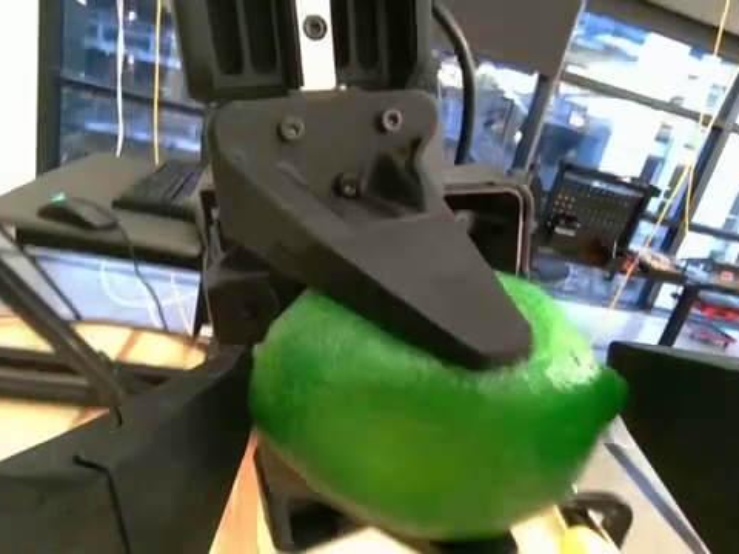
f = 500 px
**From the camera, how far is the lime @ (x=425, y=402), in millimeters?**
The lime @ (x=425, y=402) sits about 83 mm away.

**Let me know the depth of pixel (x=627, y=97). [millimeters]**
3490 mm.

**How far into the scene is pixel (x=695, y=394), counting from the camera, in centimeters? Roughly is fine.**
I'd say 8 cm.

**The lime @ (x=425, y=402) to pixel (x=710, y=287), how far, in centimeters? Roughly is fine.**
roughly 293 cm

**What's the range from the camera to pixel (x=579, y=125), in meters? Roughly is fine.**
3.56 m.

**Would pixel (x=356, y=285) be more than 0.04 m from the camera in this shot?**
Yes

